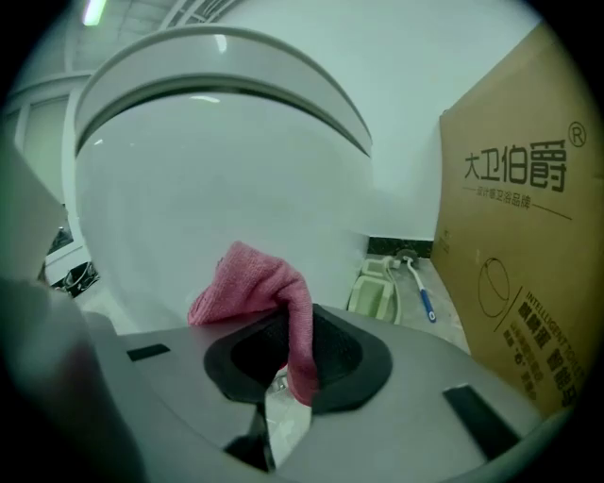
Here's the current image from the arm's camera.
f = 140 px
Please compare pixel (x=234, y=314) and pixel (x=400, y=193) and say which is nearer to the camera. pixel (x=234, y=314)
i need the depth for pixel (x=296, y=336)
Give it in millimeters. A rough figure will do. 92
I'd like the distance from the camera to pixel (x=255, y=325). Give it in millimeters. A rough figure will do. 73
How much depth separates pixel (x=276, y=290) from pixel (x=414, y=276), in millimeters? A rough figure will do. 381
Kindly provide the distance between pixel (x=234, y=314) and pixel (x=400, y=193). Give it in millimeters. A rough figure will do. 713
